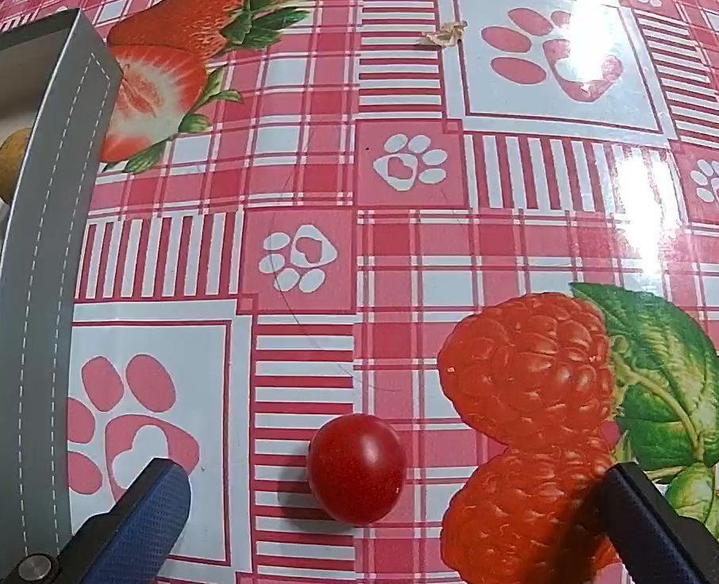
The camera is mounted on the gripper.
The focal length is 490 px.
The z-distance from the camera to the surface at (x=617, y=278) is 0.119 metres.
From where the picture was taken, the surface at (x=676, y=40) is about 0.143 metres away.
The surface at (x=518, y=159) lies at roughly 0.130 metres from the camera.
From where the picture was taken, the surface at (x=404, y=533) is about 0.105 metres away.
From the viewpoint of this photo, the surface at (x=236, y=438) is 0.114 metres away.
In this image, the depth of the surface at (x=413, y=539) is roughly 0.105 metres.
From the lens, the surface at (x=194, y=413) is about 0.117 metres away.
